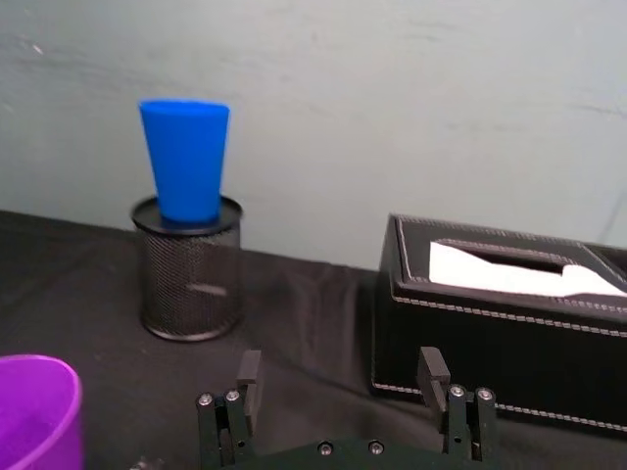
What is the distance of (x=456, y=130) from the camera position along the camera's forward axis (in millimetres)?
657

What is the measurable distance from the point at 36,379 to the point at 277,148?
583mm

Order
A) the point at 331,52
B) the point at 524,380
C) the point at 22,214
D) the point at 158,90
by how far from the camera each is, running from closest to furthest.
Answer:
the point at 524,380 < the point at 22,214 < the point at 331,52 < the point at 158,90

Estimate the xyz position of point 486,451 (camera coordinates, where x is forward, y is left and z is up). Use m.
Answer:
(0.116, -0.053, -0.066)

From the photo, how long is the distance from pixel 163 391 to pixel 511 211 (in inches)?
26.02

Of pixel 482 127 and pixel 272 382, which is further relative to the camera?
pixel 482 127

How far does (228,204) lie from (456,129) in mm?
482

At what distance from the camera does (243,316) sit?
34.5cm

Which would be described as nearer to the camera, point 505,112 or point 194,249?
point 194,249

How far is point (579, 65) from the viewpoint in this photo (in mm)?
594

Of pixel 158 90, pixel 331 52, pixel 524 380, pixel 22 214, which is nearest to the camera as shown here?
pixel 524 380

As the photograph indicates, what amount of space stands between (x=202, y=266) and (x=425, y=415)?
0.617 ft

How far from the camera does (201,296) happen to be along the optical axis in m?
0.293

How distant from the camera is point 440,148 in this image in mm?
672

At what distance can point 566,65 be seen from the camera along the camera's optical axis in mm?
596

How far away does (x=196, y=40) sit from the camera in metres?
0.648

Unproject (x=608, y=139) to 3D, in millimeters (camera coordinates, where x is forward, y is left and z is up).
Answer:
(633, -490, 159)

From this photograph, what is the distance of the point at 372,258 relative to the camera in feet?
2.550

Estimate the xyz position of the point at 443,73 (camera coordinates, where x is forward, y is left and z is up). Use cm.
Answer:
(62.3, -21.2, 26.3)

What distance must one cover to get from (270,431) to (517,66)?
2.097 ft

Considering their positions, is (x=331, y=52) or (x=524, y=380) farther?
(x=331, y=52)

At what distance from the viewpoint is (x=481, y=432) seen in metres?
0.122

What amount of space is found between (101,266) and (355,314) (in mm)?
261
